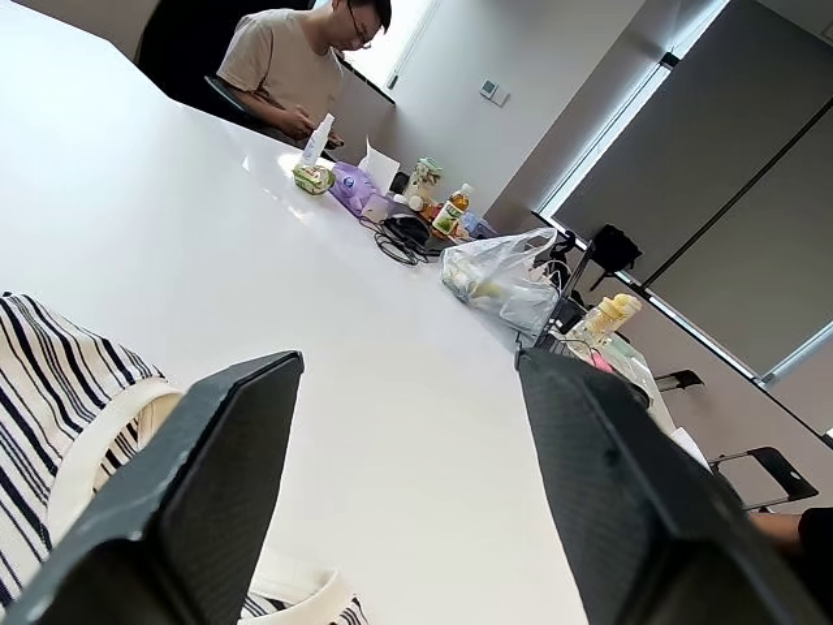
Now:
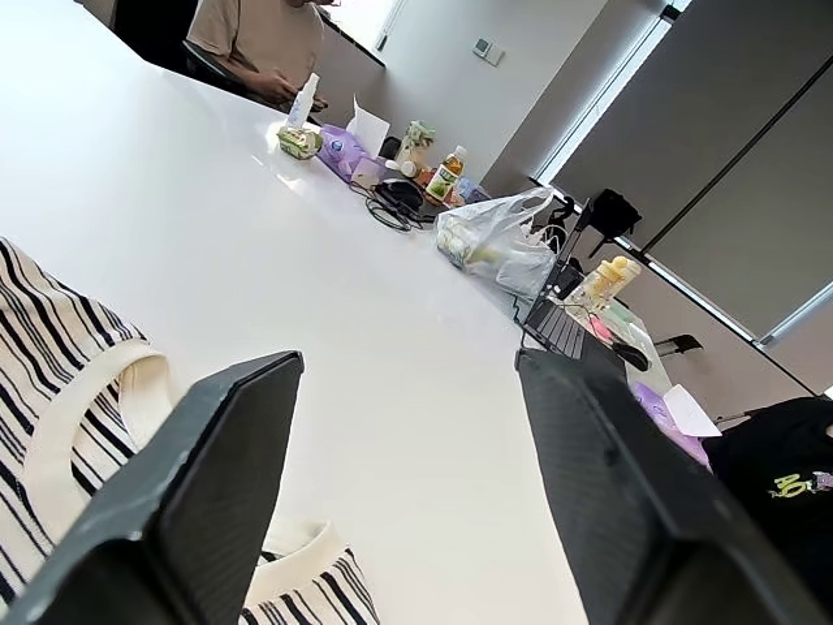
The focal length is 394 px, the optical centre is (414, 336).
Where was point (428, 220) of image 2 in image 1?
[434, 254]
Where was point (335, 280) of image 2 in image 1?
[344, 315]
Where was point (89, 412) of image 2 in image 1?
[109, 452]
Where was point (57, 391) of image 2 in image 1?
[80, 430]
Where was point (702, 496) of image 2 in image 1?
on the gripper
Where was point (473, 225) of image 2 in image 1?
[478, 261]
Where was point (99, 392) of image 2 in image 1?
[119, 432]
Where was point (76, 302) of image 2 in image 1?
[98, 343]
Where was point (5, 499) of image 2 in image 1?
[26, 541]
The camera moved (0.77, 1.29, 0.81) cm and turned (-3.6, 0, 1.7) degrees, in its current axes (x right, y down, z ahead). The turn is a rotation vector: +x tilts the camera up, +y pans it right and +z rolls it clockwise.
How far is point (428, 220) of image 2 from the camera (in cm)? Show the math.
Same point in image 1: (434, 254)
Lens distortion: small
With the camera's turn undone = (434, 254) rotated by (3.6, 0, -1.7) degrees = (431, 227)
Parallax in y = 227 - 220 = 7 px, too small to triangulate
Depth ≈ 88.0 cm
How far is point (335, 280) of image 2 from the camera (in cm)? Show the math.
Same point in image 1: (344, 315)
Lens distortion: small
With the camera's turn undone = (344, 315) rotated by (3.6, 0, -1.7) degrees = (343, 292)
Parallax in y = 292 - 280 = 12 px
Pixels from centre = 292 - 336 = -44 px
Depth = (focal length × move down - pixels from centre × move ahead) / parallax = (394 × 1.29 - (-44) × 0.81) / 12 = (508.26 - (-35.64)) / 12 = 543.9 / 12 = 45.3 cm
